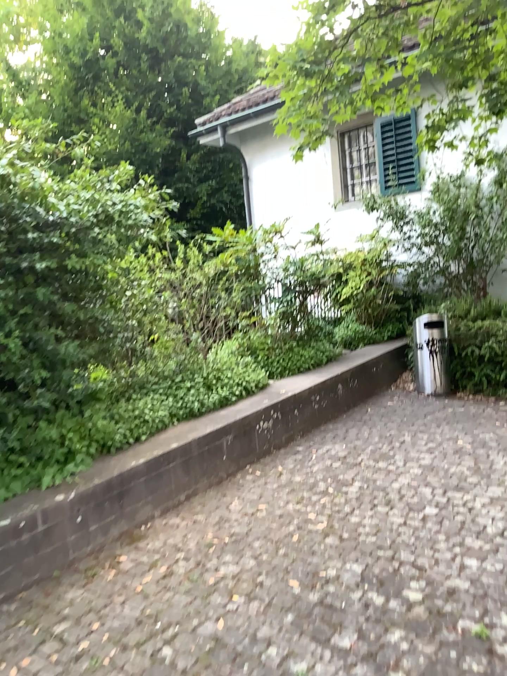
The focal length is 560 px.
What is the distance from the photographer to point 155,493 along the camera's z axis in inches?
140

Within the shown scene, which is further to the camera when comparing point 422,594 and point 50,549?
point 50,549

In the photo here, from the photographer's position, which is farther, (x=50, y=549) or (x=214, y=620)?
(x=50, y=549)

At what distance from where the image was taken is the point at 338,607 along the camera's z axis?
244 centimetres

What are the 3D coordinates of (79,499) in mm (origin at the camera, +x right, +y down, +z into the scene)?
(-963, 895, 3090)

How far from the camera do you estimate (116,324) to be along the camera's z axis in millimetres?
3691

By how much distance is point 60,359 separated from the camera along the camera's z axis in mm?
3248

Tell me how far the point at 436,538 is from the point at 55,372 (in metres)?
2.31

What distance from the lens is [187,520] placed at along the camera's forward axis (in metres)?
3.44

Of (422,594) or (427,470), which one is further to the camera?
(427,470)

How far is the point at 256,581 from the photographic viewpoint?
2711 millimetres

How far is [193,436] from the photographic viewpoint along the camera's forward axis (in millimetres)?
3973

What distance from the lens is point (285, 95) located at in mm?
3844

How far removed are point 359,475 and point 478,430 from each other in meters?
1.41

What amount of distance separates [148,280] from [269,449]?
1.73 metres

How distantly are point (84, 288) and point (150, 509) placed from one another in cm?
143

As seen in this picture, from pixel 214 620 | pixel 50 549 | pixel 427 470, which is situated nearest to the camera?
pixel 214 620

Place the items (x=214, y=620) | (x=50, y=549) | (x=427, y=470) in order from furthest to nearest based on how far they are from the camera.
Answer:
(x=427, y=470) > (x=50, y=549) > (x=214, y=620)

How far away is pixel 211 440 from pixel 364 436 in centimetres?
149

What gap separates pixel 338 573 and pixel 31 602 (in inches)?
57.4

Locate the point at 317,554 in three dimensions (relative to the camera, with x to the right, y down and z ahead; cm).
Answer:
(33, 114, 294)

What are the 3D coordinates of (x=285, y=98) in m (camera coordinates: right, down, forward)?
(0.21, -1.62, 3.83)

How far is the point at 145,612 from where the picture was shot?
98.1 inches
